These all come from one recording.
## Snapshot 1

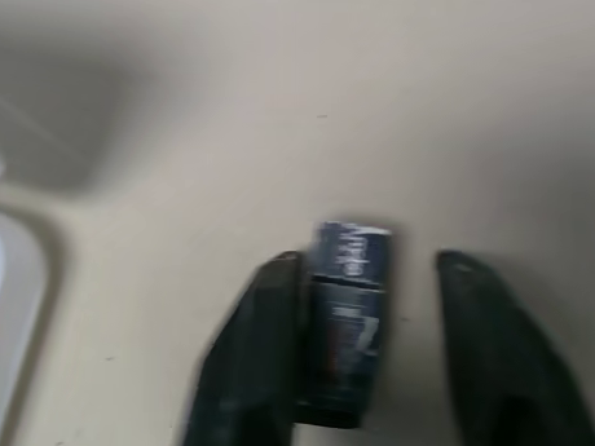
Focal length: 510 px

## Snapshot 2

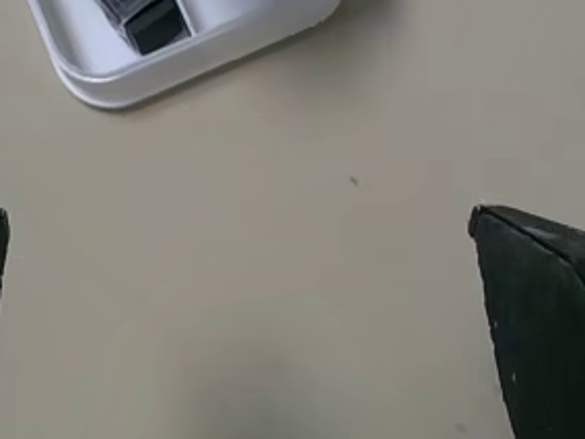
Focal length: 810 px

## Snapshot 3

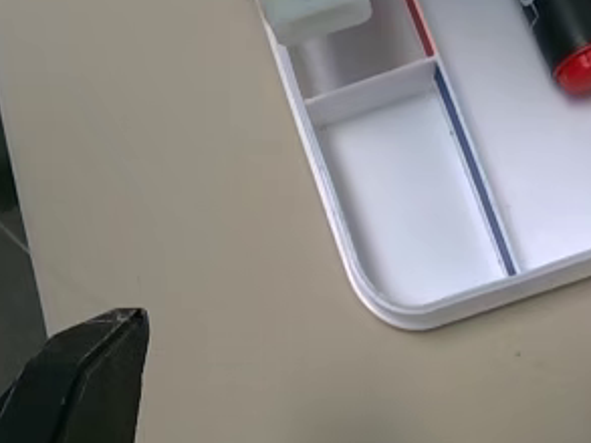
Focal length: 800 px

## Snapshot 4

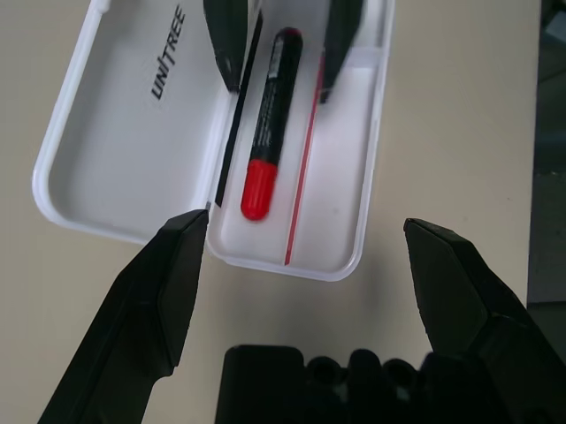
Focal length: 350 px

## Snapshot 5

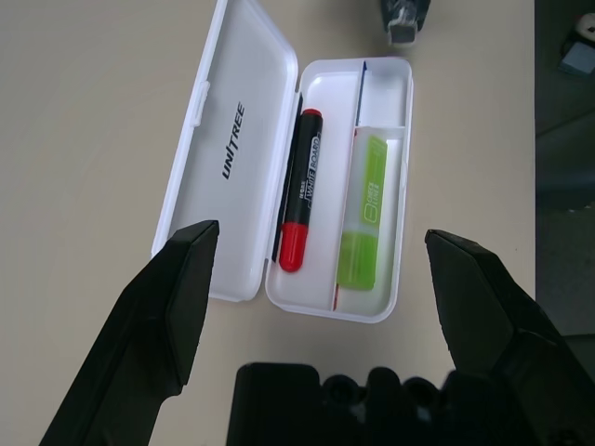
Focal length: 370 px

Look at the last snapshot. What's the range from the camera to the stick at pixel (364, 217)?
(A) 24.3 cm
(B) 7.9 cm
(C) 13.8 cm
(A)
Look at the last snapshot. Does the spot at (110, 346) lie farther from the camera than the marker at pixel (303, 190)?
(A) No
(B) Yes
(A)
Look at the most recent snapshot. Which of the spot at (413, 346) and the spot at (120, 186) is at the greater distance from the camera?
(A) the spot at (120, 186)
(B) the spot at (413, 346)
(A)
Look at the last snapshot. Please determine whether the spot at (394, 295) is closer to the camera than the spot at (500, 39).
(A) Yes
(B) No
(A)
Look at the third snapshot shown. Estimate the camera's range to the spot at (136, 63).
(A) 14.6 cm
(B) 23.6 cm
(B)
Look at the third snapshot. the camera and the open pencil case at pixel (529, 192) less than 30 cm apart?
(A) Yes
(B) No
(A)
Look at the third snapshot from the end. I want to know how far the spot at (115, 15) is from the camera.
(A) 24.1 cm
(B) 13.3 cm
(A)
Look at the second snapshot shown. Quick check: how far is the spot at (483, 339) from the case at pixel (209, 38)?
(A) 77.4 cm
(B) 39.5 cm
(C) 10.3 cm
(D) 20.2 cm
(C)
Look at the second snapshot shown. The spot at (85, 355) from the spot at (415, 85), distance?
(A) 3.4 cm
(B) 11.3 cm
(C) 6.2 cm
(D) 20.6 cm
(B)
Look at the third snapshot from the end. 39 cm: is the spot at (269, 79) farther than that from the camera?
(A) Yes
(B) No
(B)
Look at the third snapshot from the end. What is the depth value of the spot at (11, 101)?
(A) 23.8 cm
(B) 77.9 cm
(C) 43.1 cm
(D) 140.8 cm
(A)
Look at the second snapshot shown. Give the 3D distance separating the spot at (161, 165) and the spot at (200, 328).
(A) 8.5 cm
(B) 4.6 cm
(B)
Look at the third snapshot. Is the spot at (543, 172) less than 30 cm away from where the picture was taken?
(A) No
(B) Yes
(B)
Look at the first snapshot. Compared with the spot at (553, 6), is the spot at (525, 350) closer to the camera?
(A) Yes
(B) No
(A)
